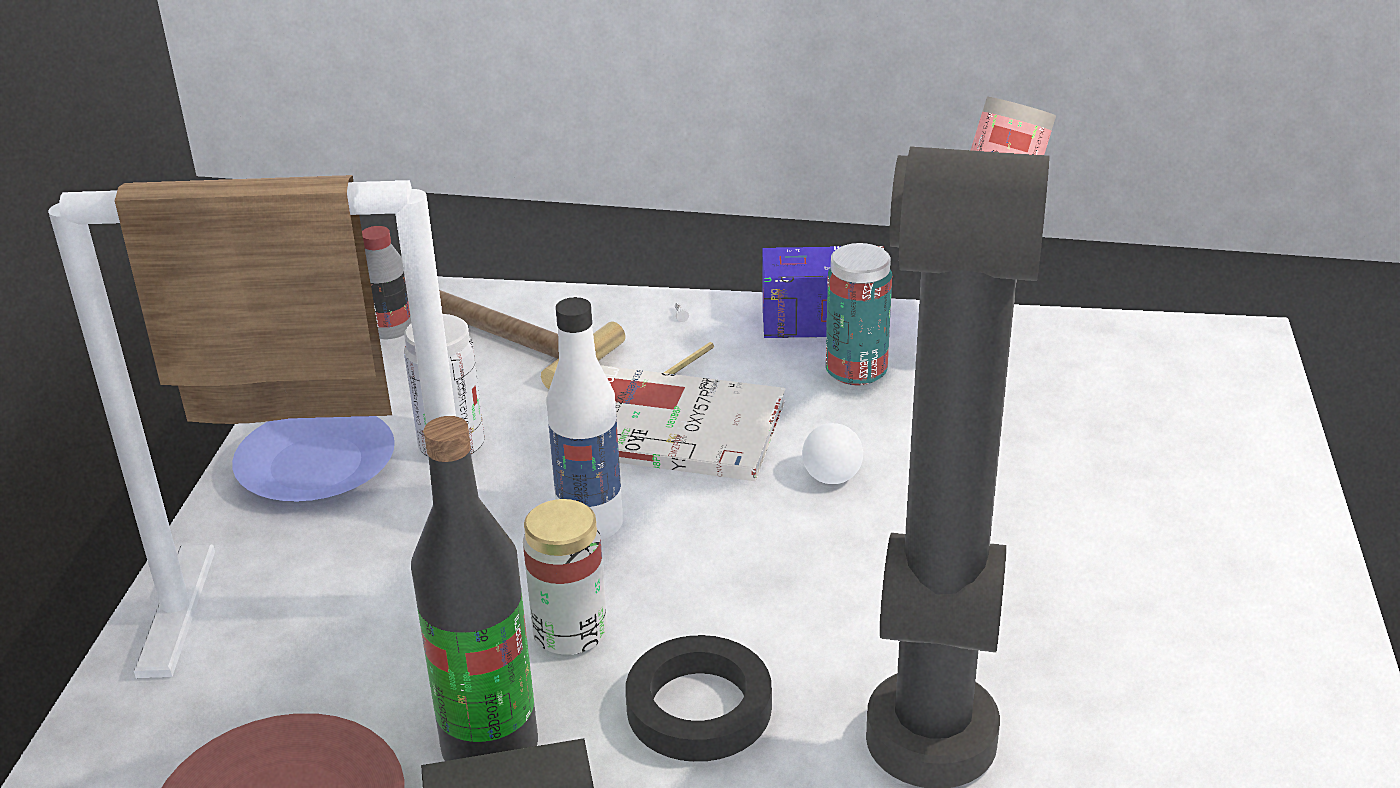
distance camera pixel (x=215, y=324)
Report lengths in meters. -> 1.20 m.
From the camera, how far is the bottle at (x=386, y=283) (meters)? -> 1.71 m.
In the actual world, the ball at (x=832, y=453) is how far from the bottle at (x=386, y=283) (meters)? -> 0.54 m.
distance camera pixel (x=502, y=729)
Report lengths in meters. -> 1.20 m.
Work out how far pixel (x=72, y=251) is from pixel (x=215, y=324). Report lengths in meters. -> 0.11 m.
